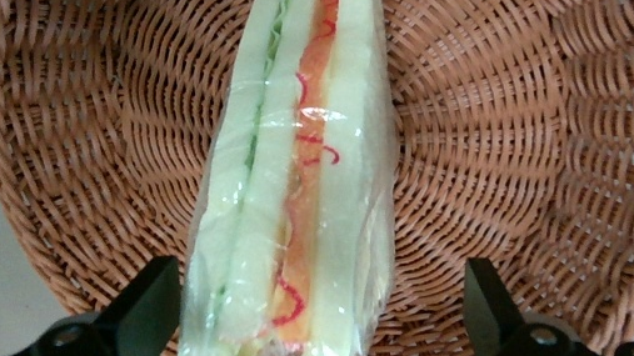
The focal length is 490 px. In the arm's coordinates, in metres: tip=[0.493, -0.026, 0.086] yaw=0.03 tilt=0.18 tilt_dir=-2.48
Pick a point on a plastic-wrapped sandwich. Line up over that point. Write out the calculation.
Plastic-wrapped sandwich: pixel (288, 287)
Going straight down, the gripper lands at: (326, 265)
Error right in the picture ≈ -0.004 m
Error up in the picture ≈ 0.014 m, after correcting for the viewing angle (in raw pixels, the point is below the landing spot)
Picture right, in the arm's axes = (cos(yaw), sin(yaw)) = (cos(0.03), sin(0.03)) = (1.000, 0.030)
Picture up, in the arm's axes = (-sin(yaw), cos(yaw)) = (-0.030, 1.000)
Move = error right · picture right + error up · picture up = -0.004 · (1.000, 0.030) + 0.014 · (-0.030, 1.000) = (-0.004, 0.014) m
Goal = tip + move = (0.493, -0.026) + (-0.004, 0.014) = (0.489, -0.012) m
Length of the move = √((-0.004)² + 0.014²) = 0.015 m
Lined up before the move (within 0.02 m)? 0.015 < 0.02, so yes
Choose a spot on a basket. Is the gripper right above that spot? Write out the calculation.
Basket: pixel (557, 100)
Going straight down, the gripper lands at: (326, 265)
Error right in the picture ≈ 0.087 m
Error up in the picture ≈ 0.041 m
Picture right, in the arm's axes = (cos(yaw), sin(yaw)) = (cos(0.03), sin(0.03)) = (1.000, 0.030)
Picture up, in the arm's axes = (-sin(yaw), cos(yaw)) = (-0.030, 1.000)
Move = error right · picture right + error up · picture up = 0.087 · (1.000, 0.030) + 0.041 · (-0.030, 1.000) = (0.086, 0.044) m
Goal = tip + move = (0.493, -0.026) + (0.086, 0.044) = (0.579, 0.018) m
Length of the move = √(0.086² + 0.044²) = 0.097 m
Lined up (within 0.02 m)? 0.097 ≥ 0.02, so no
